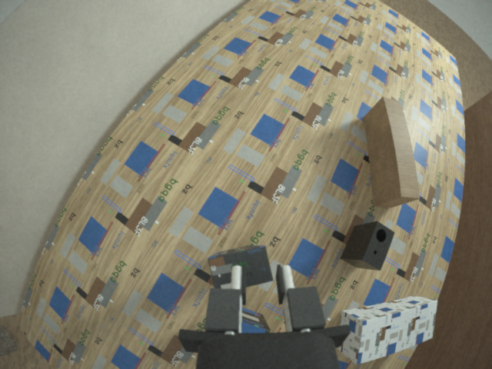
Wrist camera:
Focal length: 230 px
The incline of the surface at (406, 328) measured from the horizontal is 0°.
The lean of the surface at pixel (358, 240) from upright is 0°.
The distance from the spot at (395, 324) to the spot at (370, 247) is 13.4 cm.
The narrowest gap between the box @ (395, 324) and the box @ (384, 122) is 17.3 cm.
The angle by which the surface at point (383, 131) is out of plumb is 0°.
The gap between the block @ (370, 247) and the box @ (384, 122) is 4.9 cm.
